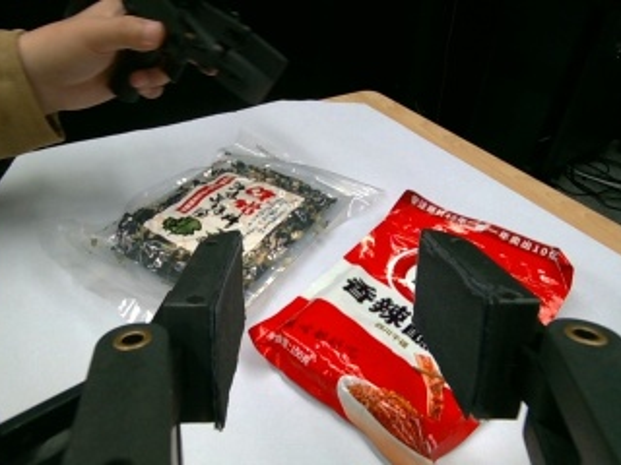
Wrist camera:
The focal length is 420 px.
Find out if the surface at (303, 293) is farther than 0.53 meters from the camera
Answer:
nope
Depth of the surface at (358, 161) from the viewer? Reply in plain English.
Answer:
It's 0.50 meters away.
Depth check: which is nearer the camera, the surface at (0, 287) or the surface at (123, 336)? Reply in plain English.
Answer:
The surface at (123, 336), I think.
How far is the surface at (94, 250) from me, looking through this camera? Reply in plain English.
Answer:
It's roughly 0.35 meters from the lens.
